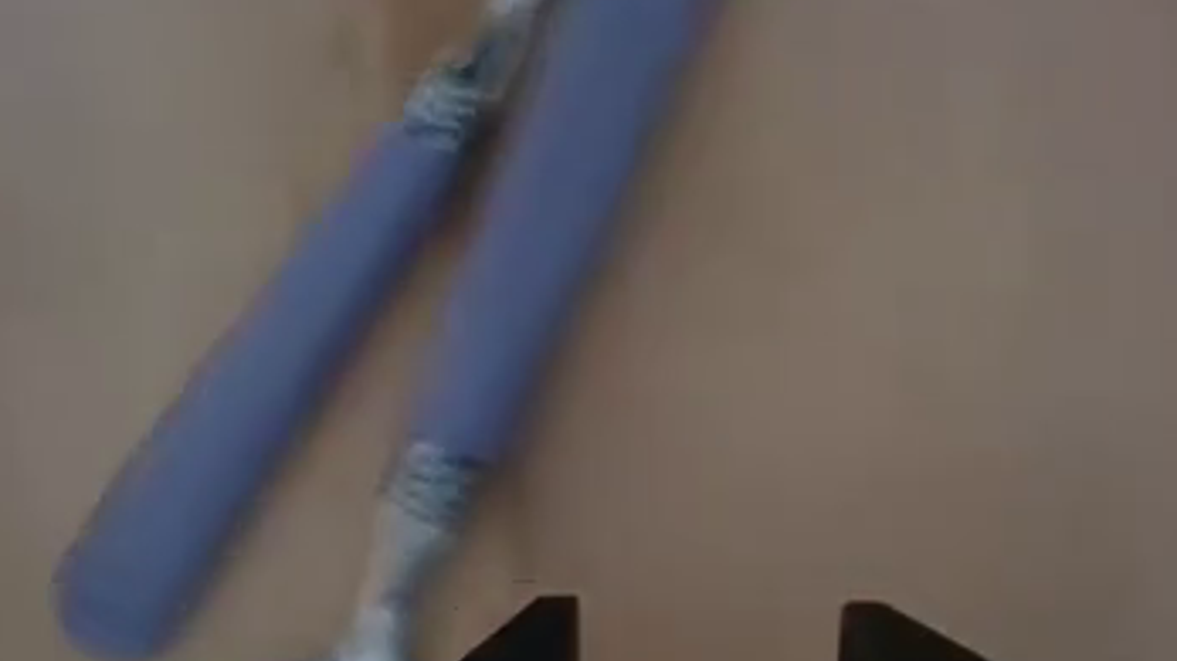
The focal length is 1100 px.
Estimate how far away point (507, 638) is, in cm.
9.4
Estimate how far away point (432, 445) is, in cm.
14.4
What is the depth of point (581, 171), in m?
0.143
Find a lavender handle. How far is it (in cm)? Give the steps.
Location: (195, 476)
Edges: (86, 649), (413, 134)
Span in the image = √((413 - 86)² + (649 - 134)²) = 610 px
Physical span ≈ 8.4 cm
Distance = focal length × physical span / span in the image = 1100 × 8.4 / 610 = 15.1 cm
